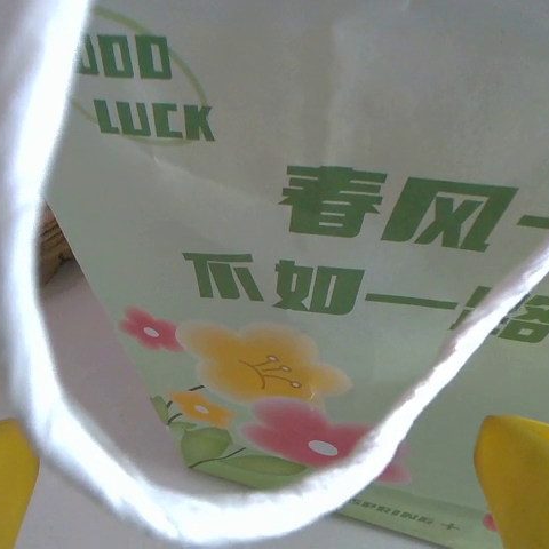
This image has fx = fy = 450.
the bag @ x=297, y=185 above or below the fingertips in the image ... Above.
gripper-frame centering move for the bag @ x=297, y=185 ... Right by 0.9 cm / up by 4.9 cm.
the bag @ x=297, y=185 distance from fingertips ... 5.3 cm.
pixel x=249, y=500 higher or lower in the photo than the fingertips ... Lower.
